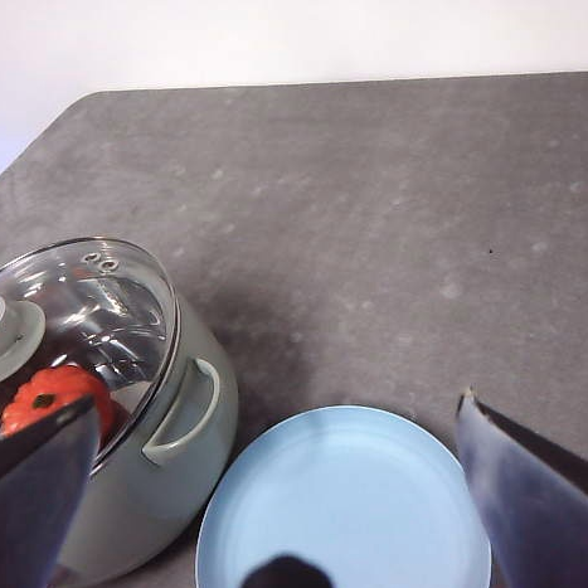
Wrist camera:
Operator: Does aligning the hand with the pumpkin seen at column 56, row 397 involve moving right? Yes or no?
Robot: no
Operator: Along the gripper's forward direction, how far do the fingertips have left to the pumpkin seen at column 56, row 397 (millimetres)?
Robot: Estimated 264 millimetres.
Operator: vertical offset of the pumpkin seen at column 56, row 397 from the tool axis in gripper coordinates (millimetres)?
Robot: Shift 154 millimetres down.
